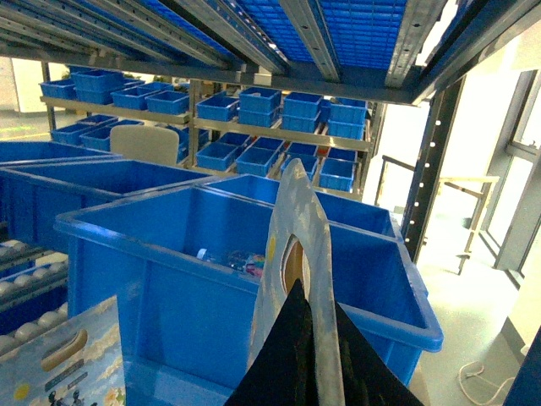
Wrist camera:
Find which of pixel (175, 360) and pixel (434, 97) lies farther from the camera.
pixel (434, 97)
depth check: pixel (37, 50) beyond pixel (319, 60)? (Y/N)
Y
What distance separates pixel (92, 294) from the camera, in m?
0.437 metres
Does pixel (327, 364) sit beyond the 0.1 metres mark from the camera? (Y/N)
N
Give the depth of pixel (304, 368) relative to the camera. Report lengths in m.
0.065 metres
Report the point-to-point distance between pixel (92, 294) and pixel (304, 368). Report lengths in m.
0.453 metres
